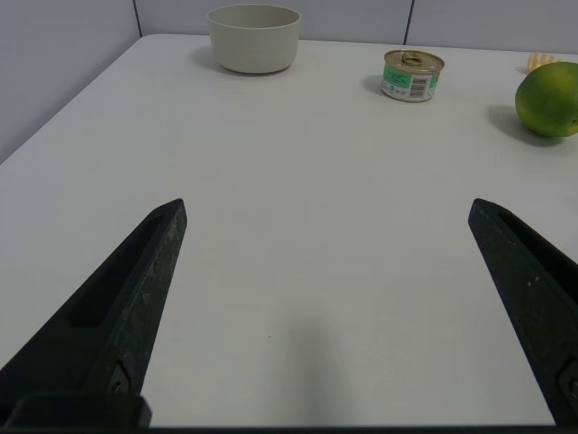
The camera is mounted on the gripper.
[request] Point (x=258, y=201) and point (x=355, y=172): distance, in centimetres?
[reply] around 8.8 cm
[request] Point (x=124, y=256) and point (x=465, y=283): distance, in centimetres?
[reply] around 20.3 cm
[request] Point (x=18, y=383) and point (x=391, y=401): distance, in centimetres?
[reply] around 15.7 cm
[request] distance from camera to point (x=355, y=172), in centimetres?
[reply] around 32.2 cm
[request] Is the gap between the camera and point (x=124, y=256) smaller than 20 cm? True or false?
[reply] true
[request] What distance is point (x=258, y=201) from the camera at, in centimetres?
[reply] around 28.9 cm
